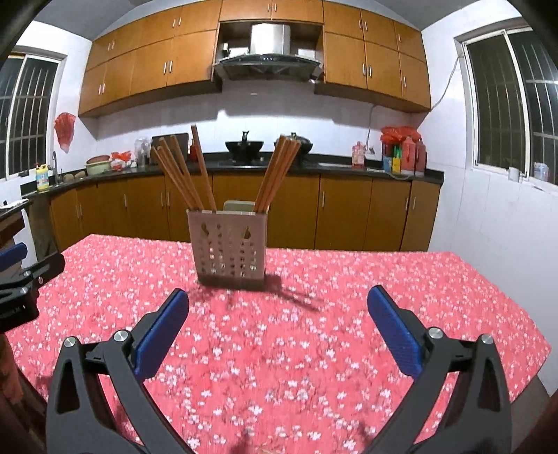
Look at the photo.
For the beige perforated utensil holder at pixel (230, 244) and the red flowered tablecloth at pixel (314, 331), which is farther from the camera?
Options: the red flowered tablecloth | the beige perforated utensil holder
the beige perforated utensil holder
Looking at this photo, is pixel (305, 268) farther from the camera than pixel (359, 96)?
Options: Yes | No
No
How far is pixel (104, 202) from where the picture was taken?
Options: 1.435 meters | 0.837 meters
1.435 meters
